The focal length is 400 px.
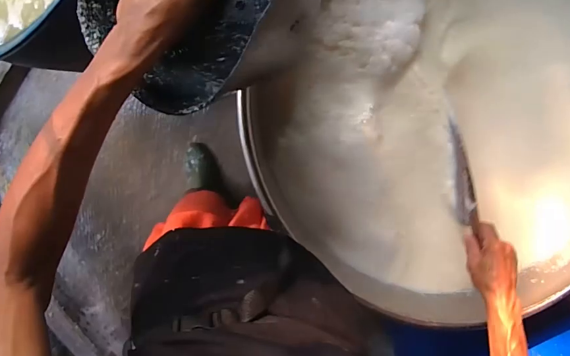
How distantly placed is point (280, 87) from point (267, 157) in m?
0.121

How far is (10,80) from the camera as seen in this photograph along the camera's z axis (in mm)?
1307

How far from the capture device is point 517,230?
0.725 meters

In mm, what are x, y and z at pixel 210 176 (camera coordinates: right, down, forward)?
(-262, -2, 1400)

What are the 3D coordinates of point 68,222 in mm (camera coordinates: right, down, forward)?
(-194, 43, 319)

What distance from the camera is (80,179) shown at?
0.325m

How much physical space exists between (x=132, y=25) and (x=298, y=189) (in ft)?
1.456

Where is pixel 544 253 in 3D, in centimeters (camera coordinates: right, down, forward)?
(53.8, 17.4, 71.6)

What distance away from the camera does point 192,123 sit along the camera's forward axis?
1.391 m

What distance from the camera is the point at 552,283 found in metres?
0.634

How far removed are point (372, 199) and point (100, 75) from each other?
52.3cm

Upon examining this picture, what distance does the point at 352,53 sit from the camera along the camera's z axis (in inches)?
25.82

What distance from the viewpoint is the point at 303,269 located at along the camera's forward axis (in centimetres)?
50.4

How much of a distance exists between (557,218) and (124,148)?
1.402m

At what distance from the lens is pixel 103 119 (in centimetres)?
33.3

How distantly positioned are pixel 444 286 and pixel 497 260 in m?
0.202

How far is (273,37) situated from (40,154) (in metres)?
0.261

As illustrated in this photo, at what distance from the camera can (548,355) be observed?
2.158 ft
